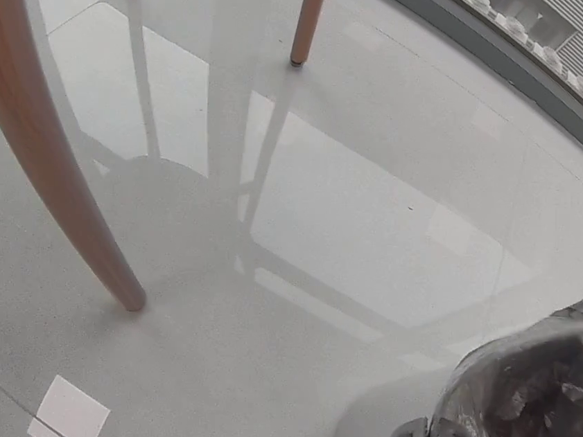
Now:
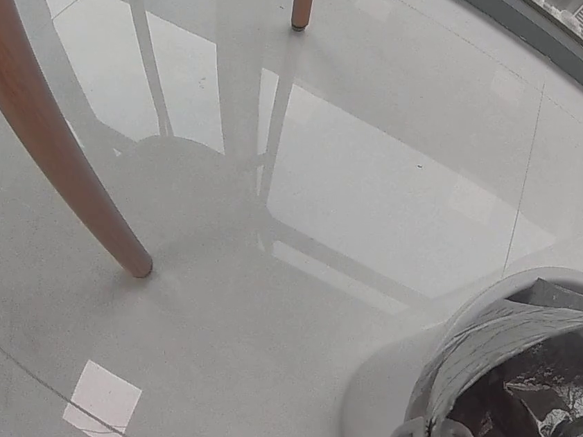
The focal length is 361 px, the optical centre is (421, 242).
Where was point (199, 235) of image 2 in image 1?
[184, 259]
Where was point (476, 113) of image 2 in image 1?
[459, 148]
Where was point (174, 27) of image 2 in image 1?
[171, 45]
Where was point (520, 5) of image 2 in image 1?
[500, 42]
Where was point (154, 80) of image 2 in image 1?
[144, 99]
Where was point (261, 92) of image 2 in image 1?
[251, 118]
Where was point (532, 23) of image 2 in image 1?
[510, 60]
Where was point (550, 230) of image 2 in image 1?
[527, 263]
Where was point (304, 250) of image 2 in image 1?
[288, 278]
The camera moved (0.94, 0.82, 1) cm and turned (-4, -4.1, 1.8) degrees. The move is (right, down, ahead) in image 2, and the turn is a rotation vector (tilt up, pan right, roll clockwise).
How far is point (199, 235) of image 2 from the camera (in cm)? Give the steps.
In image 1: (184, 259)
Lens distortion: too large to triangulate
Depth: about 33.2 cm
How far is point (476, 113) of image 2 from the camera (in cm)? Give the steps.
In image 1: (459, 148)
Lens distortion: small
Without the rotation = (459, 148) rotated by (4, 4.1, -1.8) degrees = (483, 118)
Shift in x = 483 - 476 = 7 px, too small to triangulate
Depth: about 54.2 cm
